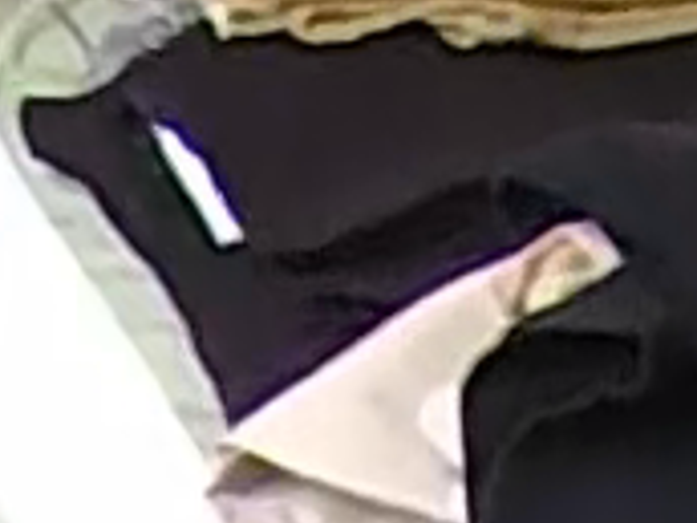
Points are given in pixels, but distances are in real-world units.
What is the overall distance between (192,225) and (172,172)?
22 mm

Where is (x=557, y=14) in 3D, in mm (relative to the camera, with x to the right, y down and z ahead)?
(79, -93, 847)

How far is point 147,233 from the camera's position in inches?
30.54

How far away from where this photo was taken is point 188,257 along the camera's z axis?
768 millimetres

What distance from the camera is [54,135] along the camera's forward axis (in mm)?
893

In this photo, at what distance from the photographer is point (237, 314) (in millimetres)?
772

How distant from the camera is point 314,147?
0.882 m

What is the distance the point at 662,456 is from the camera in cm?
42.7

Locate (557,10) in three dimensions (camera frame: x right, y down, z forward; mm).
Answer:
(78, -94, 846)

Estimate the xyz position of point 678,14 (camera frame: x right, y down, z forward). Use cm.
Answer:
(12.7, -9.5, 86.1)

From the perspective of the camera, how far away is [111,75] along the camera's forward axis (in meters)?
0.901

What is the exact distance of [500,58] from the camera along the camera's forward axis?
0.836 meters

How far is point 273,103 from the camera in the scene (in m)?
0.853
